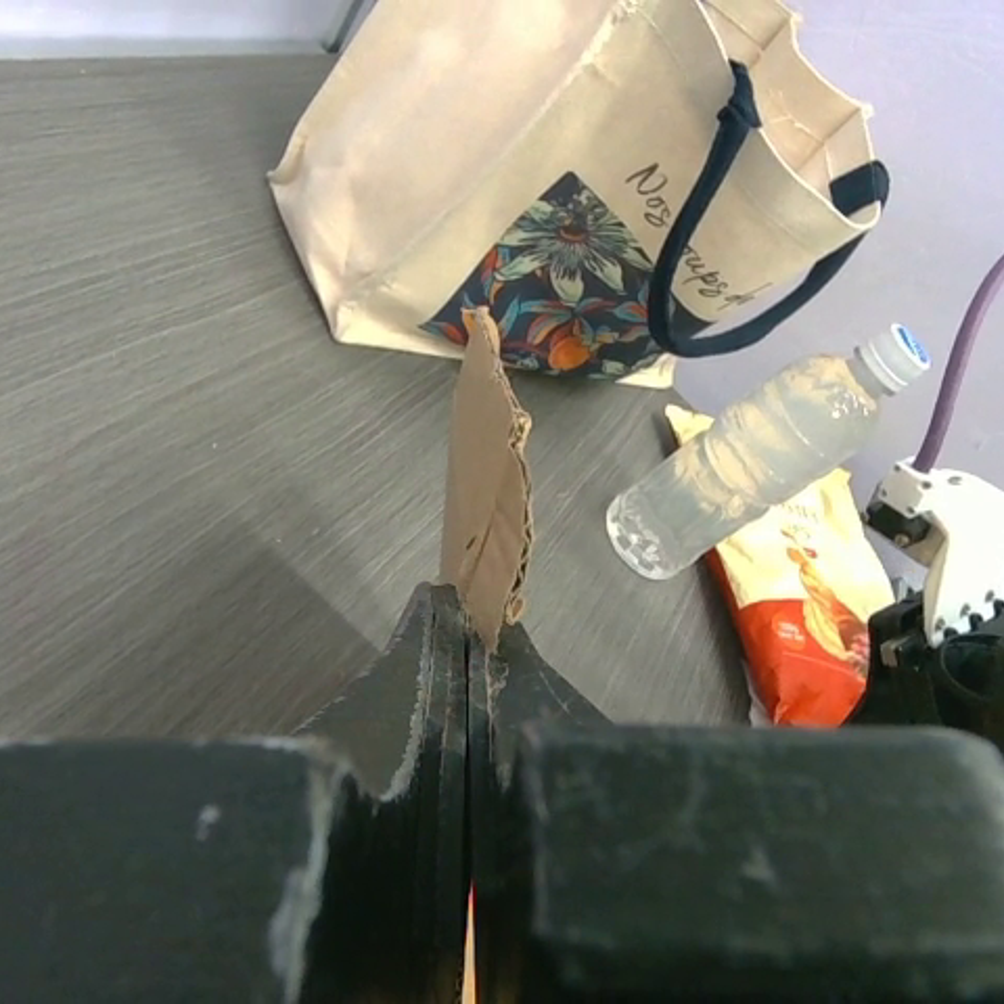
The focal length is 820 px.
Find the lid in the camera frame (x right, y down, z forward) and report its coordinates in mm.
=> [210, -78, 419]
